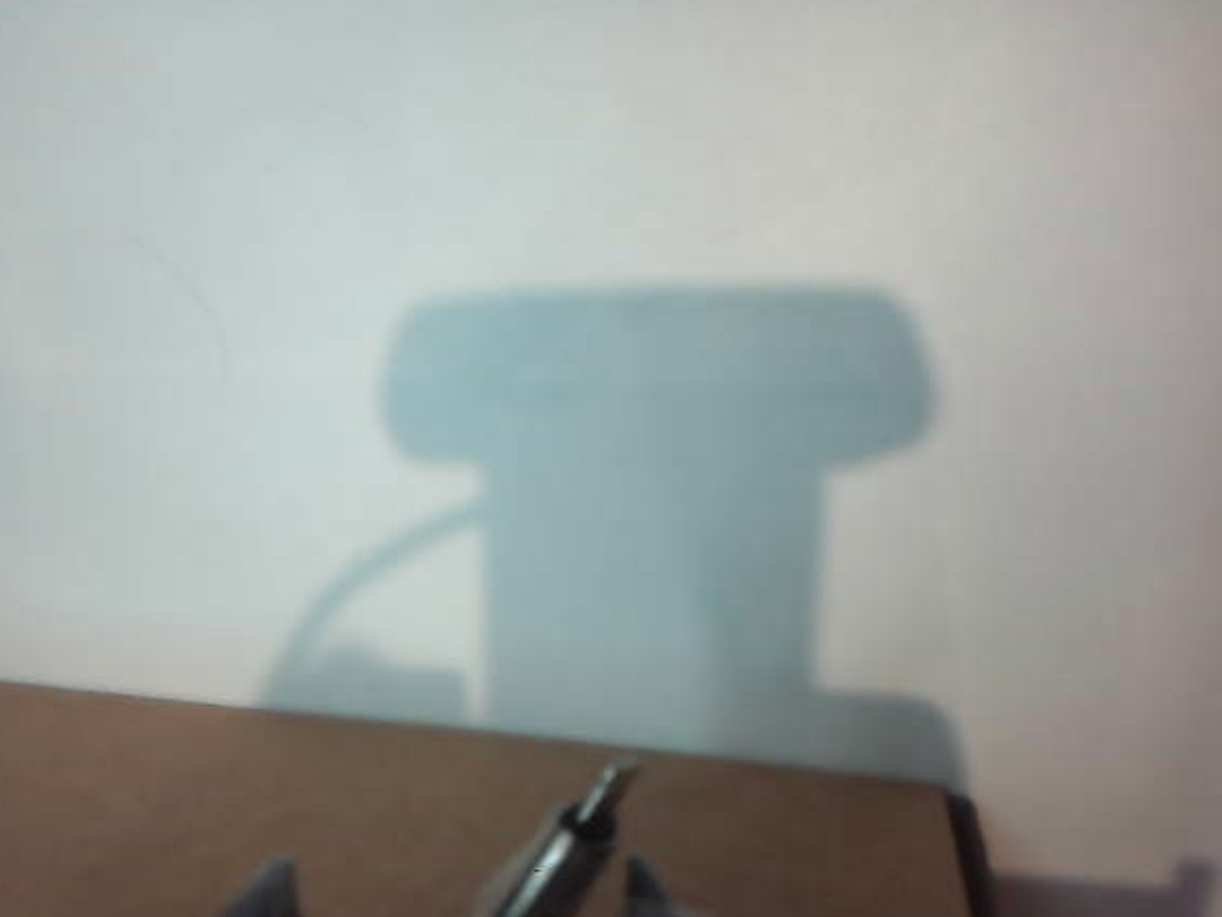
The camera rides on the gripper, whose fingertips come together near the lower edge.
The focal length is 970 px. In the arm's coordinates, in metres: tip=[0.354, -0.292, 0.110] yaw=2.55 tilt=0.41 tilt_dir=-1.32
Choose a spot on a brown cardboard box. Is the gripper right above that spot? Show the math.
Brown cardboard box: at (50, 836)
Going straight down, the gripper lands at: (635, 639)
Gap right in the picture ≈ -0.080 m
Gap up in the picture ≈ -0.027 m
Picture right, in the arm's axes = (cos(yaw), sin(yaw)) = (cos(2.55), sin(2.55)) = (-0.830, 0.558)
Picture up, in the arm's axes = (-sin(yaw), cos(yaw)) = (-0.558, -0.830)
Move = gap right × picture right + gap up × picture up = -0.080 × (-0.830, 0.558) + (-0.027) × (-0.558, -0.830) = (0.081, -0.022) m
Target = tip + move = (0.354, -0.292) + (0.081, -0.022) = (0.435, -0.314) m
Distance to move = √(0.081² + (-0.022)²) = 0.084 m
Lined up (within 0.02 m)? 0.084 ≥ 0.02, so no
